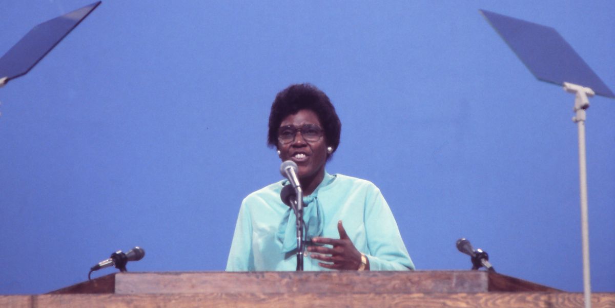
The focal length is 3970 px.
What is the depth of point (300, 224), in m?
11.577
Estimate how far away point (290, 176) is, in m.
11.628
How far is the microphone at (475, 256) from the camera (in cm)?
1172.5
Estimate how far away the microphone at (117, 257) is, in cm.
1172.5
